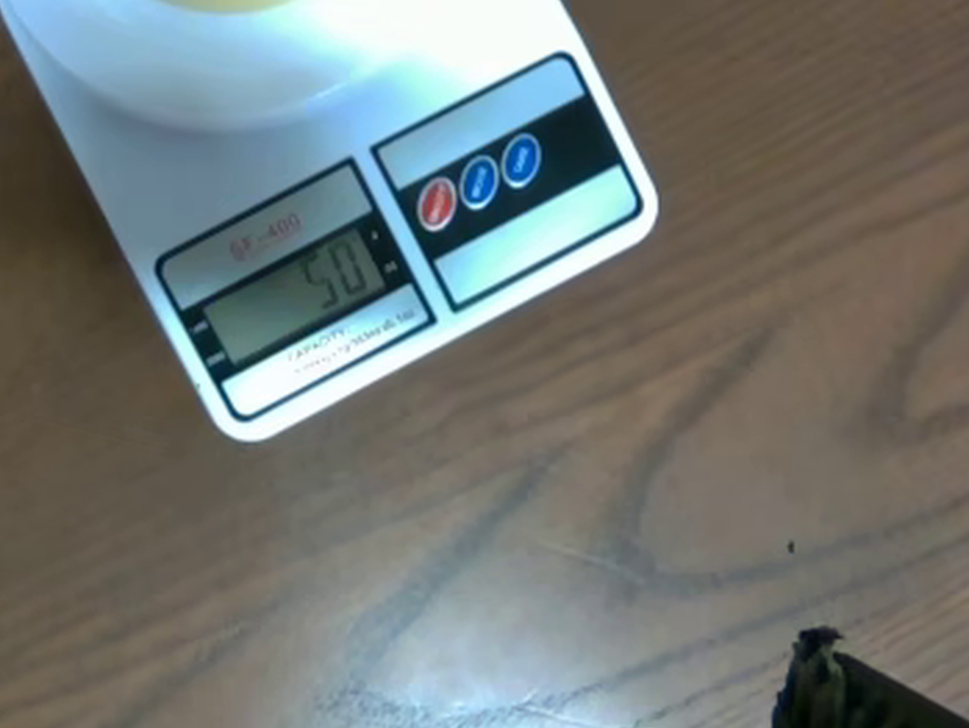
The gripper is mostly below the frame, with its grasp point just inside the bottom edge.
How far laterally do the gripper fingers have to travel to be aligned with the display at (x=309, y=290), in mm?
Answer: 14 mm to the left
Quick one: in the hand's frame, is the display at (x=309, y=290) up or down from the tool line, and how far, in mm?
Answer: 21 mm down
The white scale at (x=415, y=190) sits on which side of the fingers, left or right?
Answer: right
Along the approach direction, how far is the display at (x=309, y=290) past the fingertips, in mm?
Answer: 184 mm
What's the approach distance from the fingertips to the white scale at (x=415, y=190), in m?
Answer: 0.198 m
